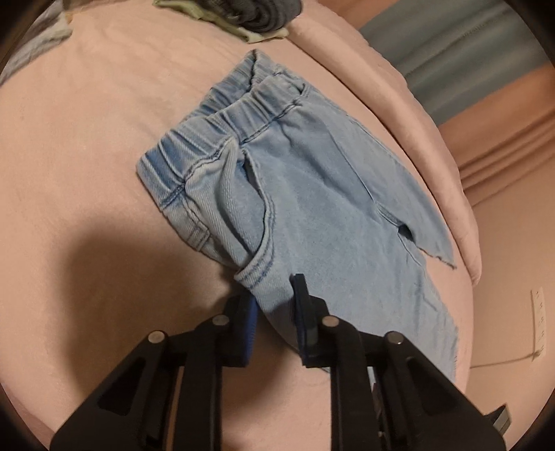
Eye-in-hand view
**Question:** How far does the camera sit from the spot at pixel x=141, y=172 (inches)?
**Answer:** roughly 4.5 in

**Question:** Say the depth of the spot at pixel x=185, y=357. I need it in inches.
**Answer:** roughly 2.4 in

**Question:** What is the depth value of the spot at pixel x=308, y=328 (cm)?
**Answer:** roughly 7.4 cm

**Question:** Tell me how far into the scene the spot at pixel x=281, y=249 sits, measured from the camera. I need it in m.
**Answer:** roughly 0.134 m

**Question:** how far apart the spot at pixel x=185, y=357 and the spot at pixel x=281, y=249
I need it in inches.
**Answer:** roughly 3.4 in

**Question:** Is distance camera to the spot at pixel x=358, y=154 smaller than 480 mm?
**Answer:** yes

